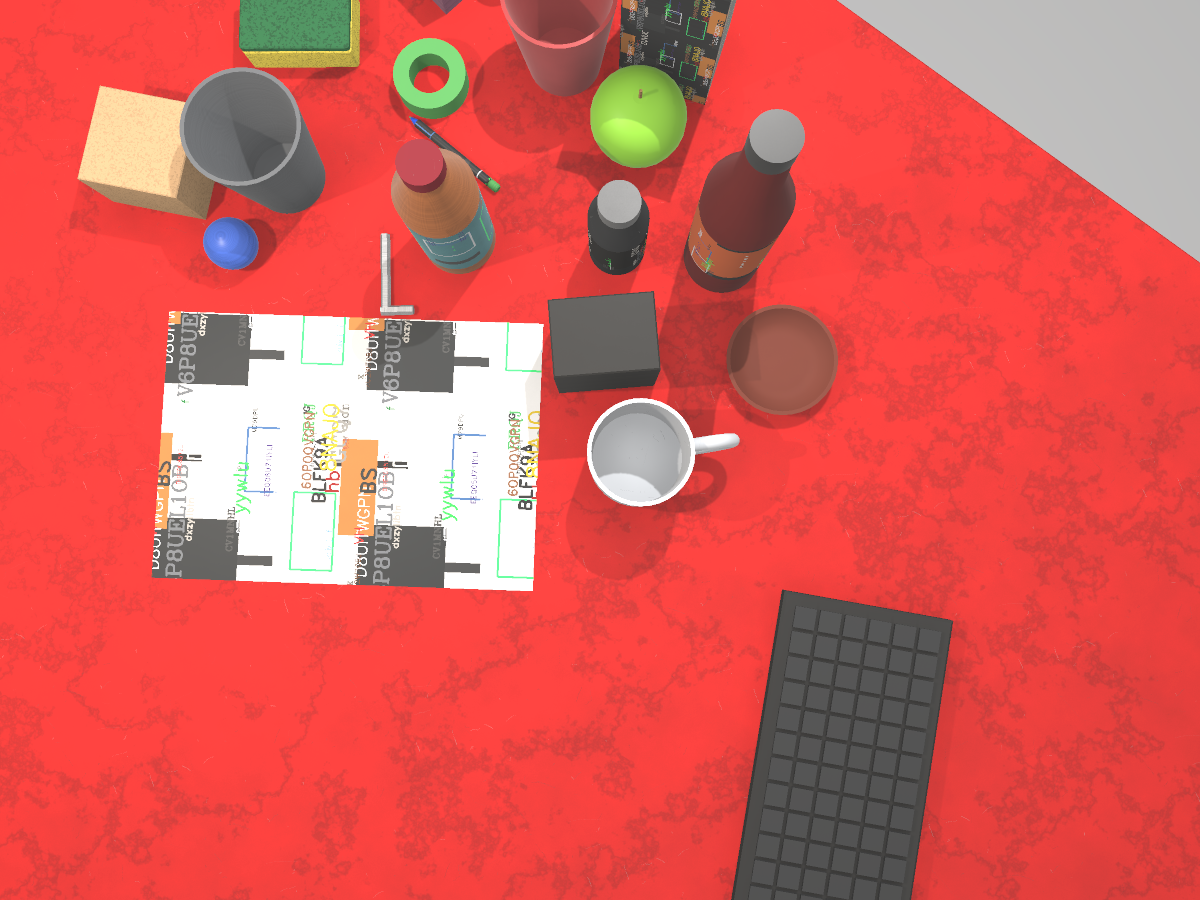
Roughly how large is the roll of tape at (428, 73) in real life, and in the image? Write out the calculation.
Actual size ≈ 6.2 cm
Opposite edges: (413, 42), (449, 114)
Size in the image = √((449 − 413)² + (114 − 42)²) = 80 px
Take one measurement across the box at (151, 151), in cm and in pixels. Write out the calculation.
Actual size ≈ 8.3 cm
Opposite edges: (140, 206), (162, 98)
Size in the image = √((162 − 140)² + (206 − 98)²) = 110 px
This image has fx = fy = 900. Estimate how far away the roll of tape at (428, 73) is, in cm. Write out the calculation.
Depth = focal length × actual size ÷ size in the image = 900 × 6.2 ÷ 80 = 69.8 cm
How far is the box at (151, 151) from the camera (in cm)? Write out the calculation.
Depth = focal length × actual size ÷ size in the image = 900 × 8.3 ÷ 110 = 67.9 cm
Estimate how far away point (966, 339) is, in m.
0.714
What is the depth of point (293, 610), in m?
0.702
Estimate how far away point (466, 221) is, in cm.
61.7
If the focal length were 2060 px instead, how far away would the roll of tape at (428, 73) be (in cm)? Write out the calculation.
Depth = focal length × actual size ÷ size in the image = 2060 × 6.2 ÷ 80 = 159.7 cm
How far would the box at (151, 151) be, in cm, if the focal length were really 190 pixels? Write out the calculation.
Depth = focal length × actual size ÷ size in the image = 190 × 8.3 ÷ 110 = 14.3 cm
